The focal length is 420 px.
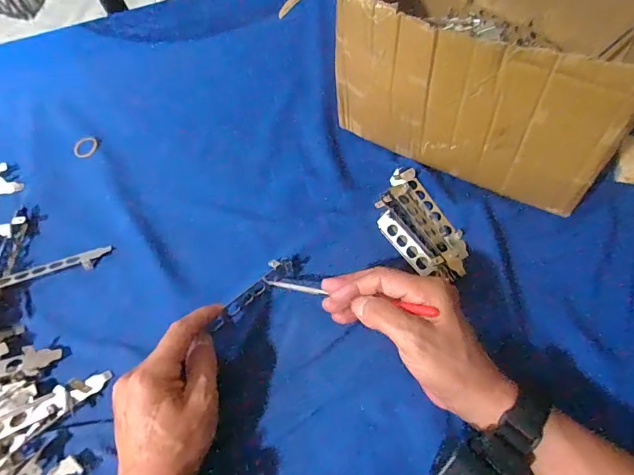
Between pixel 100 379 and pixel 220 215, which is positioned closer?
pixel 100 379

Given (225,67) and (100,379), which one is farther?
(225,67)

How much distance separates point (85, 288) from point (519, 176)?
462mm

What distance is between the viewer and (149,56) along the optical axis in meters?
0.677

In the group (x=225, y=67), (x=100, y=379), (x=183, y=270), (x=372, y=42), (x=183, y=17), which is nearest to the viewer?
(x=372, y=42)

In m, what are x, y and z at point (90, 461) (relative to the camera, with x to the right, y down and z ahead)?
(-0.181, 0.180, 0.380)

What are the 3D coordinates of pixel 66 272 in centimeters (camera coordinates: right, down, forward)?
(-25.8, 3.4, 47.2)

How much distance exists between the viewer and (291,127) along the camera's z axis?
0.538 meters

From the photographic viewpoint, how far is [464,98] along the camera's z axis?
36.1 cm

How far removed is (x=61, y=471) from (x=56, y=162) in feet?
1.165

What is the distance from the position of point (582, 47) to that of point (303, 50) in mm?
381

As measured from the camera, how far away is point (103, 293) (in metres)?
0.460

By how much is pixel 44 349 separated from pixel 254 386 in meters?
0.202

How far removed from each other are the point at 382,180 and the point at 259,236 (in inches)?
5.97

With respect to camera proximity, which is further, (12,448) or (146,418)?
(12,448)

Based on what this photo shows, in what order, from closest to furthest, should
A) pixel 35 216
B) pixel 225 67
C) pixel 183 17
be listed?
pixel 35 216
pixel 225 67
pixel 183 17

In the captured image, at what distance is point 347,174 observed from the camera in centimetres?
49.2

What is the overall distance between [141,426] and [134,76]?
52.3cm

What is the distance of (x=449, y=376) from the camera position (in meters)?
0.301

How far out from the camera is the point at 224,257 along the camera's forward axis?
1.512 feet

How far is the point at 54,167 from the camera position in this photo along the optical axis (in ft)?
1.808

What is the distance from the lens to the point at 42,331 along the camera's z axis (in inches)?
17.52

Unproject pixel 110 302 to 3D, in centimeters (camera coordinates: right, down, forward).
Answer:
(-20.6, 6.2, 45.4)
